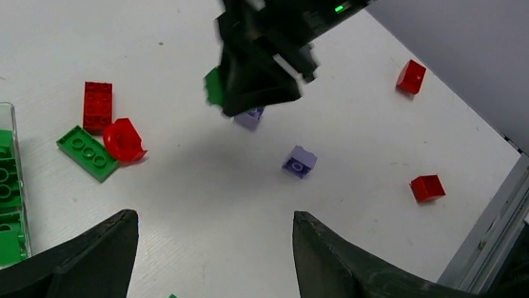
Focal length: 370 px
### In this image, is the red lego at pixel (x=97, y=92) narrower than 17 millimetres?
No.

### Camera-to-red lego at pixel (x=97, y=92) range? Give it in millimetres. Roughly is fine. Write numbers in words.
Four hundred thirty-seven millimetres.

